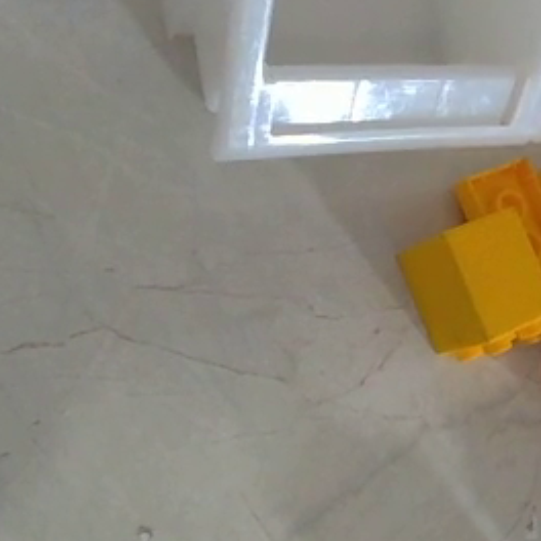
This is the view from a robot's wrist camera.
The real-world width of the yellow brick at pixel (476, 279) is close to 0.042 metres.
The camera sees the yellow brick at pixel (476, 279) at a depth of 0.259 metres.
